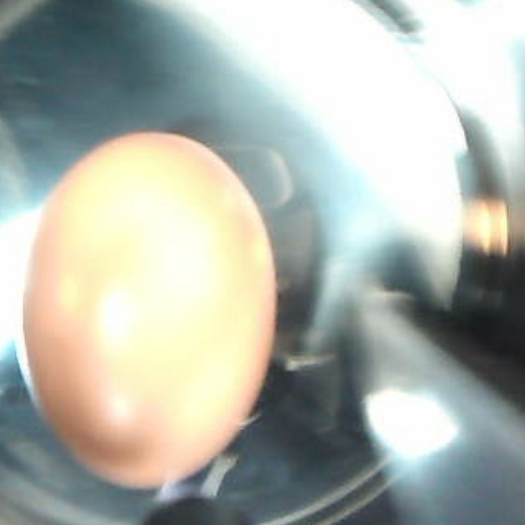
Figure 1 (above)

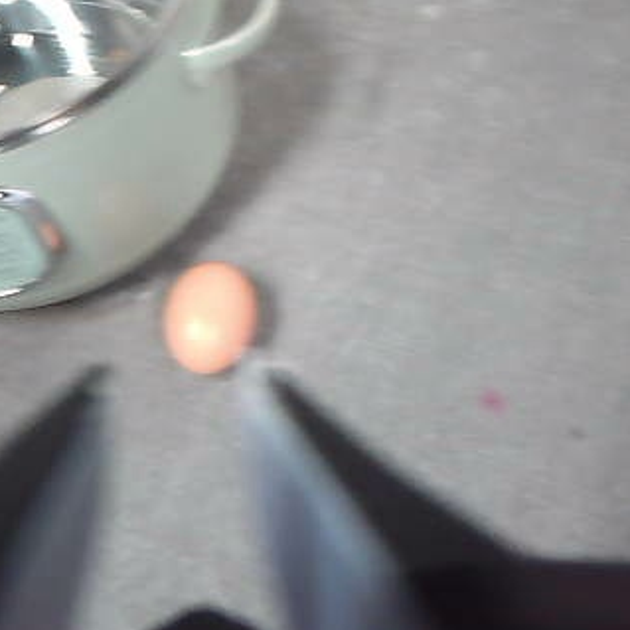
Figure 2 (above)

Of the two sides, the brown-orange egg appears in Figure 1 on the left.
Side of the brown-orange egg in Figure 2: left.
